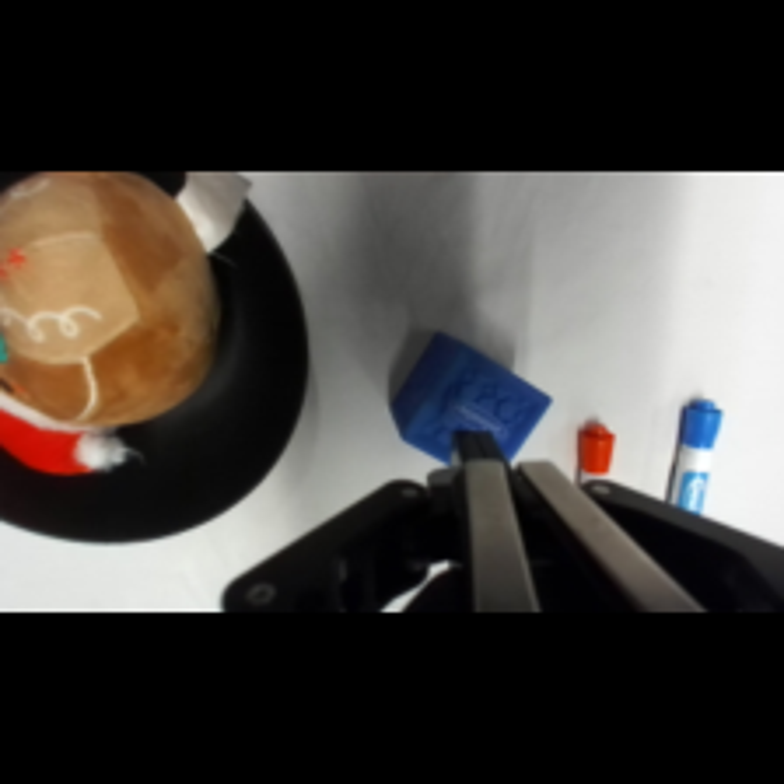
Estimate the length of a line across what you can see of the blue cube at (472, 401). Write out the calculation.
Physical span ≈ 5.4 cm
Edges: (438, 456), (496, 365)
Apparent span = √((496 − 438)² + (456 − 365)²) = 108 px
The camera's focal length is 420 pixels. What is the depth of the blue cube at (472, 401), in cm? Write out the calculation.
Distance from the camera = focal length × physical span ÷ apparent span = 420 × 5.4 ÷ 108 = 21.0 cm
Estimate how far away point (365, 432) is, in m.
0.26
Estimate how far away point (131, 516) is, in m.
0.20
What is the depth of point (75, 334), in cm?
14.9
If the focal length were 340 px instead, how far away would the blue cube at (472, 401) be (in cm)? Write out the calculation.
Distance from the camera = focal length × physical span ÷ apparent span = 340 × 5.4 ÷ 108 = 17.0 cm
